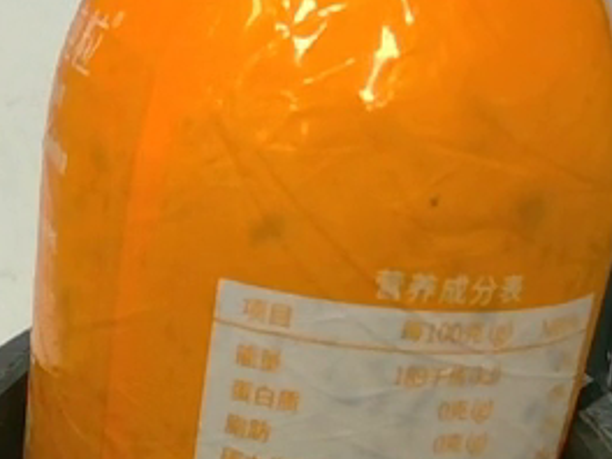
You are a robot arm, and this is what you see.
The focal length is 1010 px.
The point at x=522, y=228 and the point at x=5, y=235: which of them is farther from the lens?
=> the point at x=5, y=235
How far apart, point to point, are the point at x=348, y=436 and the point at x=91, y=15?
=> 0.046 m
how far is it the point at x=321, y=390 to the point at x=5, y=235
=> 0.646 m
Find the depth of the point at x=348, y=436.
=> 0.089 m
Is the gap between the camera and the point at x=91, y=15 smaller than 0.039 m?
=> no
What's the z-distance of the point at x=249, y=149 from the camera?
=> 0.083 m
From the point at x=249, y=149, how far is the point at x=548, y=295?
=> 0.031 m
